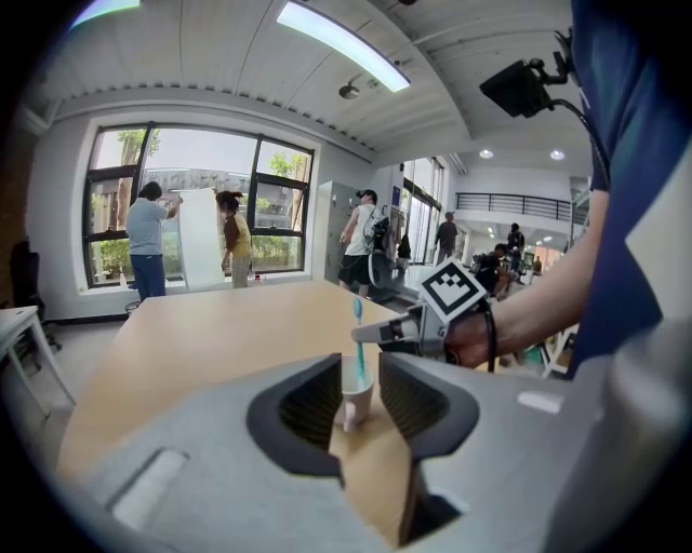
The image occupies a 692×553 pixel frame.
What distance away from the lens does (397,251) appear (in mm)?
3844

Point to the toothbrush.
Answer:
(358, 325)

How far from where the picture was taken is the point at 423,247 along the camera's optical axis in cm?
537.9

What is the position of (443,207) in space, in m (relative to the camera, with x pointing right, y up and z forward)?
(3.456, 2.532, 5.434)

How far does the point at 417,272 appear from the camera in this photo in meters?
4.194

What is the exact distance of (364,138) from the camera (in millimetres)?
2244

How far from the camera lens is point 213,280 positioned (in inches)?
73.02

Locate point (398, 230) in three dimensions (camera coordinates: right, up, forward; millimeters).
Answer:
(928, 890, 3146)

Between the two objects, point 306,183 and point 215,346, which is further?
point 306,183

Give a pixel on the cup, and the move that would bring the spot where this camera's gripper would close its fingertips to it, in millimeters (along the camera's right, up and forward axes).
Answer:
[354,398], offset (-5, -111, 76)

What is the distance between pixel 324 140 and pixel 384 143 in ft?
3.307

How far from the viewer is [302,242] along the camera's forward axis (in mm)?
2618

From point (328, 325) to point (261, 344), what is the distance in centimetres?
20.8

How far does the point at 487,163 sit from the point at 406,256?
536.5 cm

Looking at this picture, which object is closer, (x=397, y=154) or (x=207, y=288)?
(x=207, y=288)

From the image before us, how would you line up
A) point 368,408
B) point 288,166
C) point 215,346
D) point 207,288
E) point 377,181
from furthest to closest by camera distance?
point 377,181 > point 288,166 > point 207,288 > point 215,346 > point 368,408

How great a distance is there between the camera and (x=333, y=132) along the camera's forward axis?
2033mm

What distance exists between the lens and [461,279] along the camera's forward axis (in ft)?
0.570

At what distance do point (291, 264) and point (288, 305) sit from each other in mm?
2193
